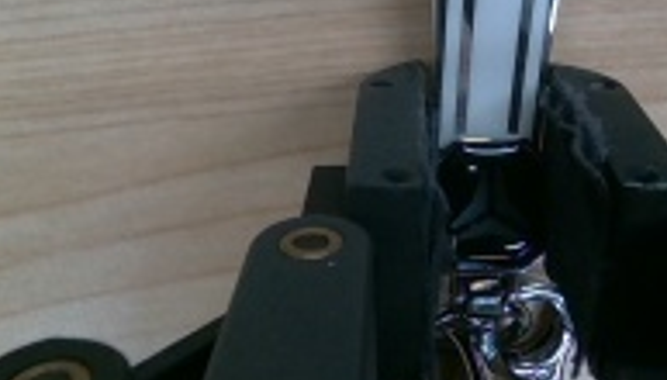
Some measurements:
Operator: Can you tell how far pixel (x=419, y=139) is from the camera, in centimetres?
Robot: 8.0
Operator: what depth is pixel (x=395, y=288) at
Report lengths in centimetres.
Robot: 7.8
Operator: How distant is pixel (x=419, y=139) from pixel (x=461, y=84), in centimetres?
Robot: 1.4
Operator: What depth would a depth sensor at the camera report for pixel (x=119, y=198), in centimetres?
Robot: 11.3
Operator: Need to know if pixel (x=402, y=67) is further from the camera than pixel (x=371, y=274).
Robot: Yep.
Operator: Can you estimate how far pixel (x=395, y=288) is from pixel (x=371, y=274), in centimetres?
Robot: 0.9
